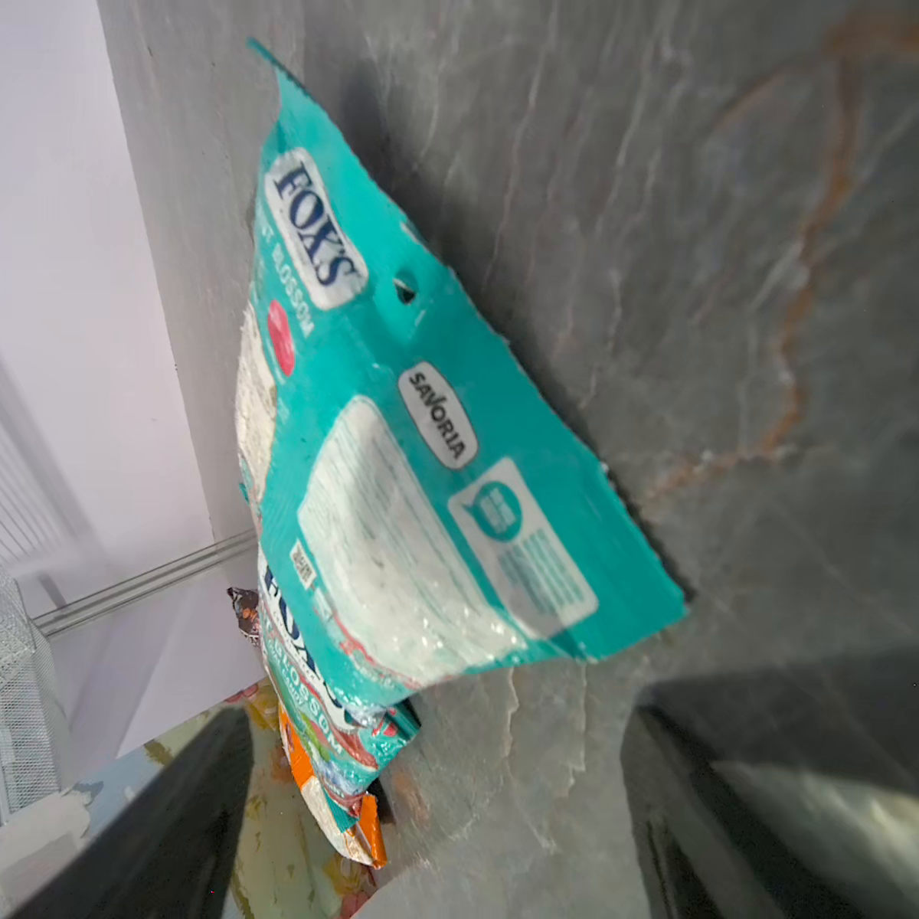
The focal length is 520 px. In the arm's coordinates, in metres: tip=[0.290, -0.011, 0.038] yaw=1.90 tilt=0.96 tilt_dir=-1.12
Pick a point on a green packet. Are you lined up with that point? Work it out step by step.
Green packet: at (456, 550)
Spot straight below the gripper: (563, 647)
Offset right in the picture ≈ -0.016 m
Offset up in the picture ≈ 0.025 m
Picture right, in the arm's axes = (cos(yaw), sin(yaw)) = (cos(1.90), sin(1.90)) = (-0.323, 0.946)
Picture up, in the arm's axes = (-sin(yaw), cos(yaw)) = (-0.946, -0.323)
Move = offset right * picture right + offset up * picture up = -0.016 * (-0.323, 0.946) + 0.025 * (-0.946, -0.323) = (-0.018, -0.023) m
Target = tip + move = (0.290, -0.011) + (-0.018, -0.023) = (0.272, -0.034) m
Distance to move = sqrt((-0.018)^2 + (-0.023)^2) = 0.029 m
Lined up (within 0.02 m)? 0.029 >= 0.02, so no
